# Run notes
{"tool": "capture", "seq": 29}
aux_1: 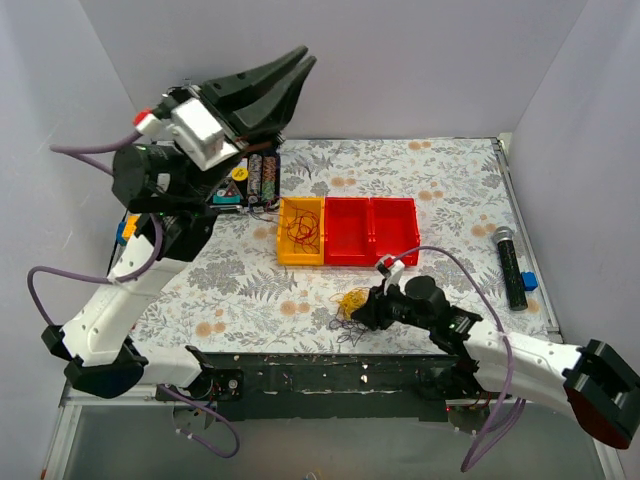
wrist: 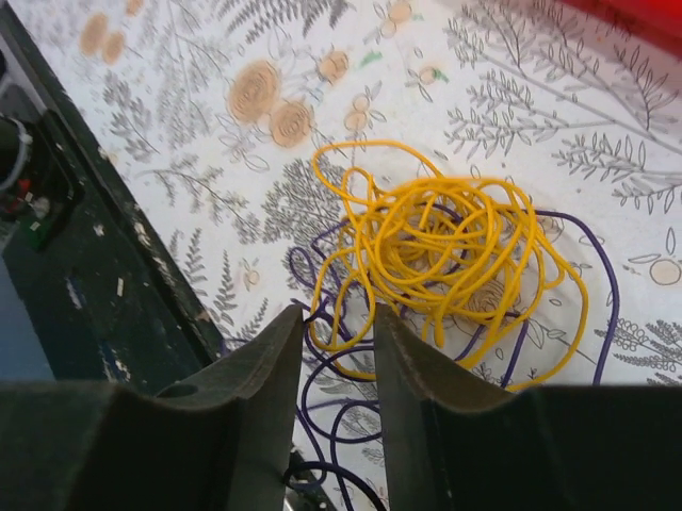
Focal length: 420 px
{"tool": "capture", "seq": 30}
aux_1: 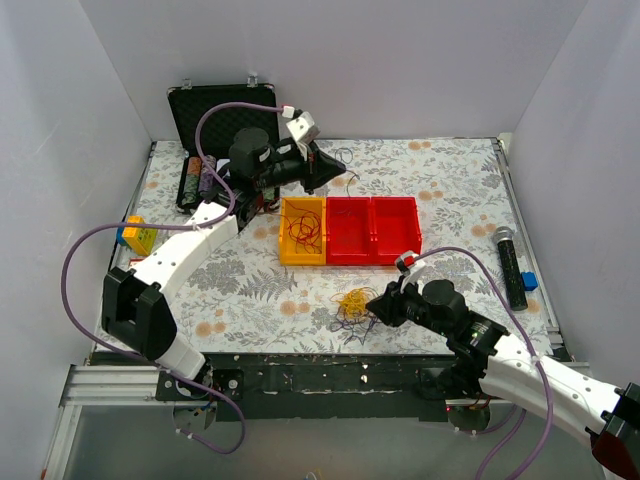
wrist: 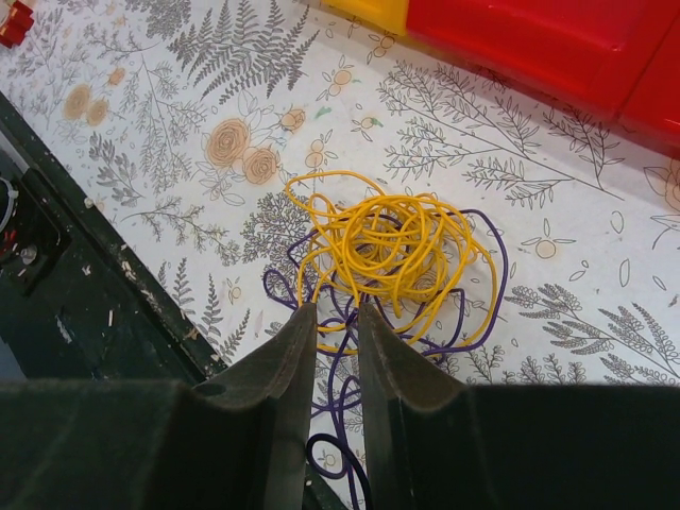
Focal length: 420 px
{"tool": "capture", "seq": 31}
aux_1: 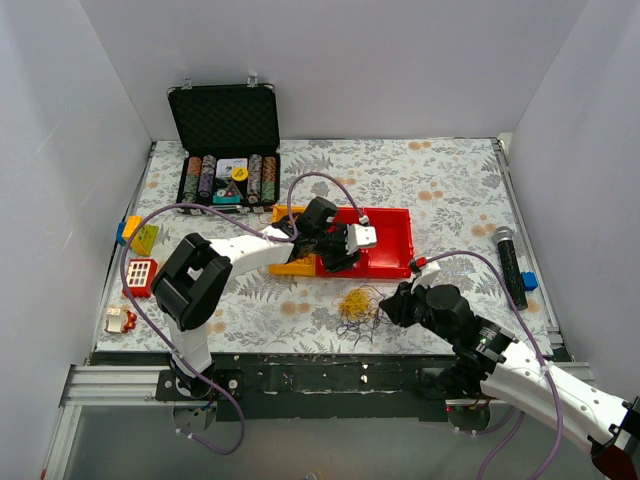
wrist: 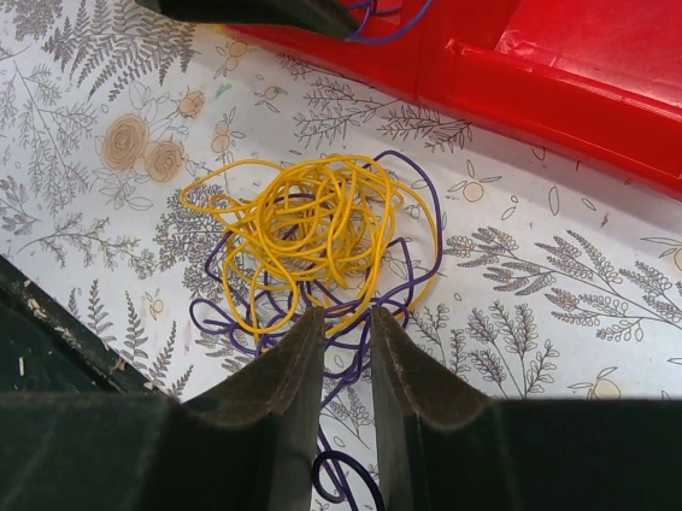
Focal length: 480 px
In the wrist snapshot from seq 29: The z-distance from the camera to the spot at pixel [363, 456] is 7.5 in.
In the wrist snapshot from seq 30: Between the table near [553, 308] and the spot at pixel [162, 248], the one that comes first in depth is the table near [553, 308].
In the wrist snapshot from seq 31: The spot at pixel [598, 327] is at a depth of 7.3 in.
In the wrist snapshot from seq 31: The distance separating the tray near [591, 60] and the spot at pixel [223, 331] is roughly 8.7 in.
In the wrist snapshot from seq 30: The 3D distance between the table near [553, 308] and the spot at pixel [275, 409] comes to 6.8 in.
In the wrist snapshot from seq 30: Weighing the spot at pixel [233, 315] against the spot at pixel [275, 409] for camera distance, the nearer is the spot at pixel [275, 409].
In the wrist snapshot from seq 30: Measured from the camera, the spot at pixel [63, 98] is 16.7 in away.
